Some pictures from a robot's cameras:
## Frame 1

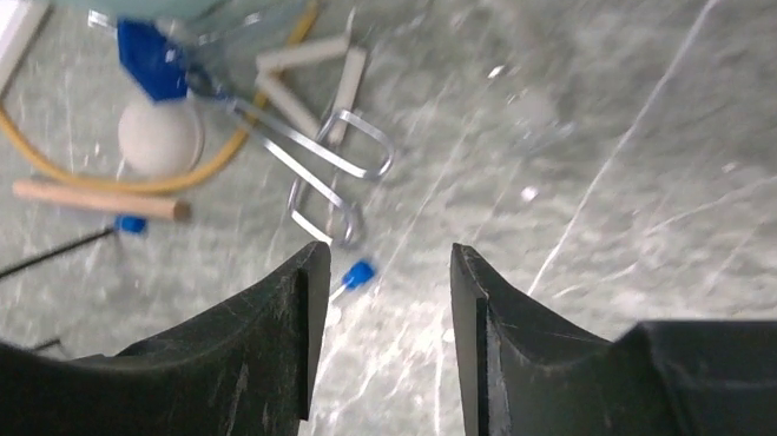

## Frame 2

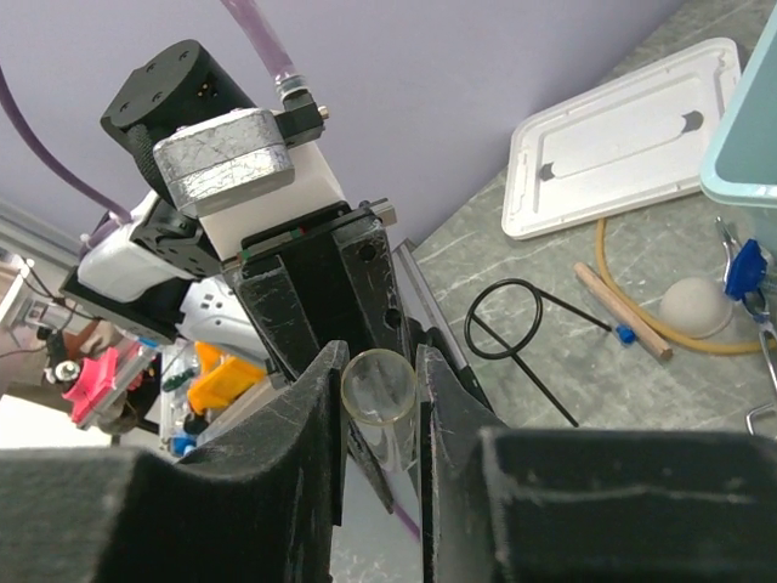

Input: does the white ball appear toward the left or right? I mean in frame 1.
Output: left
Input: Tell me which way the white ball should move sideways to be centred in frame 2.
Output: left
